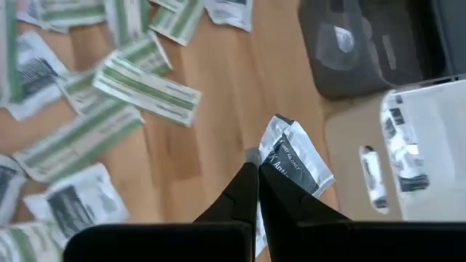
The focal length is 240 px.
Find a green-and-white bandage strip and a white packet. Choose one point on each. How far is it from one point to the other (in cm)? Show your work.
Green-and-white bandage strip: at (63, 153), depth: about 18.2 cm
White packet: at (80, 204), depth: about 18.2 cm
Difference across the image: about 4.2 cm
Depth difference = 18.2 - 18.2 = 0.0 cm
Total distance = sqrt(difference across the image^2 + depth difference^2) = sqrt(4.2^2 + 0.0^2) = 4.2 cm
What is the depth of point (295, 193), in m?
0.074
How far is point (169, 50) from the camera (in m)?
0.214
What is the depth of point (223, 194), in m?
0.074
